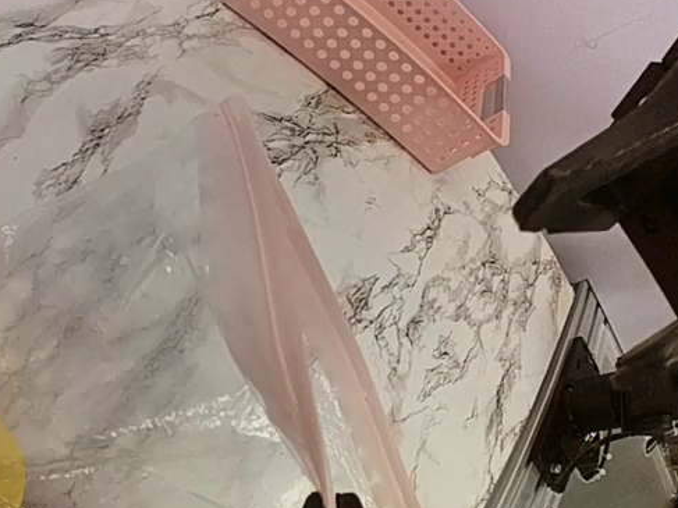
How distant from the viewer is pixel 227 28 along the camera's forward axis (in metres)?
0.37

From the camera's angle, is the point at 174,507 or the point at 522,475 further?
the point at 522,475

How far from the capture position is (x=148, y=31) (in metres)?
0.31

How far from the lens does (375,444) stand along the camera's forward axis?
1.002 ft

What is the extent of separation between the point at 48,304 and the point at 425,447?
0.906 feet

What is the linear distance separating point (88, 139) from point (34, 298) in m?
0.11

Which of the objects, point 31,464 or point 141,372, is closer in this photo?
point 31,464

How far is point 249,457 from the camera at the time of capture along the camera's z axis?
251 millimetres

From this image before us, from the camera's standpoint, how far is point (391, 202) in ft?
1.33

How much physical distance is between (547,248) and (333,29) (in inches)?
15.28

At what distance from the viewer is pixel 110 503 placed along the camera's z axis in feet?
0.64

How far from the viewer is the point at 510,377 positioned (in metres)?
0.43

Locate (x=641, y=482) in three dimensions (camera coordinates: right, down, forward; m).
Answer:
(0.459, 0.339, 0.550)

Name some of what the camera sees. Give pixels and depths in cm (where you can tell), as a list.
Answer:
- zip-top bag (125, 344): 23.3 cm
- basket (376, 21)

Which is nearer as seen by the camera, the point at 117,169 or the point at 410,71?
the point at 117,169

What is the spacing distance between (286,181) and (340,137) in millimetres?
83

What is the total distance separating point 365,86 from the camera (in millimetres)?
401

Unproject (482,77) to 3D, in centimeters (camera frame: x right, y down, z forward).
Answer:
(17.1, -21.1, 51.7)
